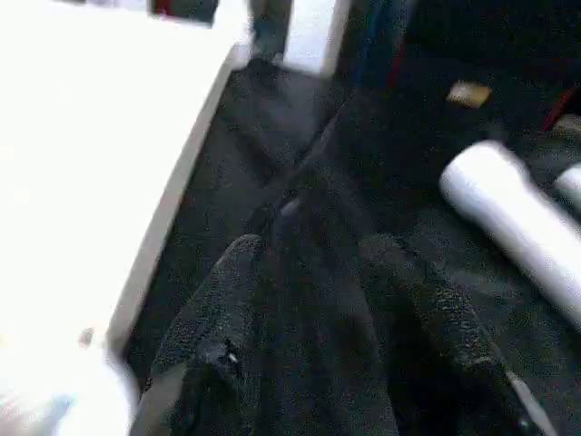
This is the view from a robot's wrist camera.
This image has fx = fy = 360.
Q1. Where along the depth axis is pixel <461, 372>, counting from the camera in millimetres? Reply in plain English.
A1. The z-distance from the camera to pixel <461, 372> is 66 millimeters.

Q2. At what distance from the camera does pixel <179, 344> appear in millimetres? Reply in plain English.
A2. The distance between the lens and pixel <179, 344> is 66 millimeters.

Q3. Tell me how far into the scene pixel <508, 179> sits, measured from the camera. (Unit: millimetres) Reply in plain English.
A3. Measured from the camera, pixel <508, 179> is 306 millimeters away.

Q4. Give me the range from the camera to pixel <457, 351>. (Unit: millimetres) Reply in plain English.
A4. Looking through the camera, pixel <457, 351> is about 68 millimeters away.

